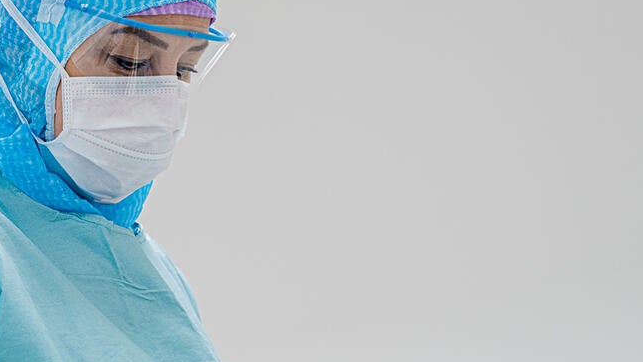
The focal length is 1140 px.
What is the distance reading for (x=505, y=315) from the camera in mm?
2724

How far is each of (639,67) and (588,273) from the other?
1.61ft

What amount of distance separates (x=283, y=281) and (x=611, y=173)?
2.93 ft

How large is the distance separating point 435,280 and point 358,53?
0.67 meters

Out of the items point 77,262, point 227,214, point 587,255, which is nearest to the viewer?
point 77,262

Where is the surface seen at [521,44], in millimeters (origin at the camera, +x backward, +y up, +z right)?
(-2871, 334, 491)

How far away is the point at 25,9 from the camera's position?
1.24 metres

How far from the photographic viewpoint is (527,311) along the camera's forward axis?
2.70 meters

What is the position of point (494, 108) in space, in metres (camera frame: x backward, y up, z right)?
(-2.86, 0.18, 0.43)

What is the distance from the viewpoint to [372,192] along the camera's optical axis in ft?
9.75

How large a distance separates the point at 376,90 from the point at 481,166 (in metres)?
0.38

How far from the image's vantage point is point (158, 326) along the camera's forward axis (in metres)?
1.23

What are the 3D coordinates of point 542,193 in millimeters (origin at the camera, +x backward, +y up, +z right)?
(-2749, -31, 524)

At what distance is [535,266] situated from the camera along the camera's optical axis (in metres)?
2.72

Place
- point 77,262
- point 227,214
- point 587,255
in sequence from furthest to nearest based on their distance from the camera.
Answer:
point 227,214 > point 587,255 > point 77,262

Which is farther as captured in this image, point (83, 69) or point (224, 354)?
point (224, 354)

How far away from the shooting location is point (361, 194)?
2.99 metres

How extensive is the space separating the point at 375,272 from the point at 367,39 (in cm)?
64

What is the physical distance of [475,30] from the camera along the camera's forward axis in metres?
2.95

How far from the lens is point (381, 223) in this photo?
2.94 m

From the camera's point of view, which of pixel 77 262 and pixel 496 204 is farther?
pixel 496 204

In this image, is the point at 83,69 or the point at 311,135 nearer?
the point at 83,69

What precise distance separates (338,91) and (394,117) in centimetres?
19
